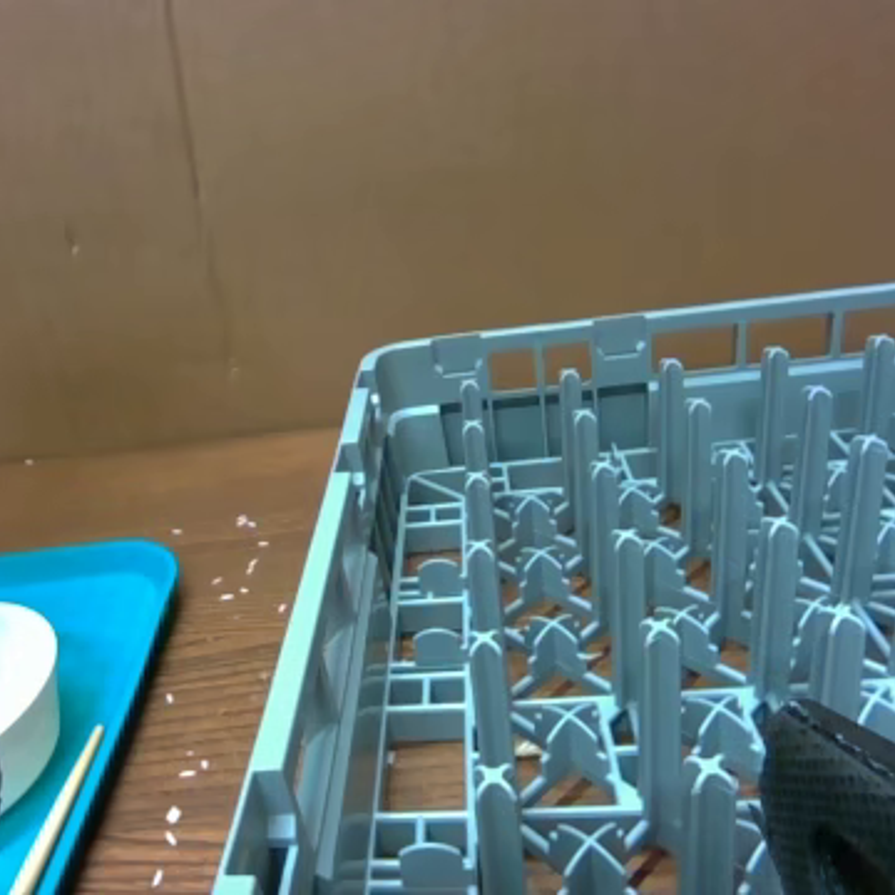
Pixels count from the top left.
Prompt: Fingertips: closer than 260 millimetres to the teal tray at (98, 585)? Answer in JSON.
Response: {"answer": false}

Prompt: Figure out whether the grey rack at (761, 580) lies left or right of the hand. Answer in JSON.
Response: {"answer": "right"}

Prompt: The grey rack at (761, 580): how far in front of the fingers, along the direction the hand points? [millimetres] Roughly is fine. Answer in JSON.
Response: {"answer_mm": 175}

